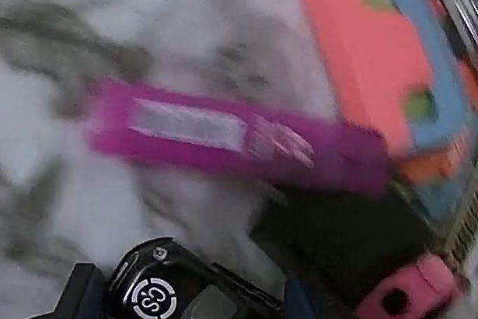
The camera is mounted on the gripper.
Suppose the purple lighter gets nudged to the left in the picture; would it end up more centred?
no
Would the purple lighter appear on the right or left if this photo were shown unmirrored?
left
